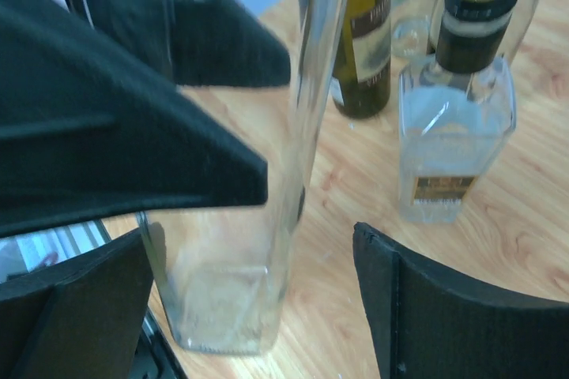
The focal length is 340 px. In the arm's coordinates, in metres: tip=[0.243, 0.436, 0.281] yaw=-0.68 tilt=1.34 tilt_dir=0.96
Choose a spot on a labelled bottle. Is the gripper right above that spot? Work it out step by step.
Labelled bottle: at (457, 114)
Going straight down, the gripper lands at: (255, 232)
Offset right in the picture ≈ 0.107 m
Offset up in the picture ≈ 0.080 m
Picture right, in the arm's axes = (cos(yaw), sin(yaw)) = (cos(-0.68), sin(-0.68)) = (0.778, -0.629)
Picture up, in the arm's axes = (-sin(yaw), cos(yaw)) = (0.629, 0.778)
Move = offset right * picture right + offset up * picture up = 0.107 * (0.778, -0.629) + 0.080 * (0.629, 0.778) = (0.134, -0.005) m
Goal = tip + move = (0.243, 0.436) + (0.134, -0.005) = (0.377, 0.431) m
Distance to move = sqrt(0.134^2 + (-0.005)^2) = 0.134 m
Lined up (within 0.02 m)? 0.134 >= 0.02, so no
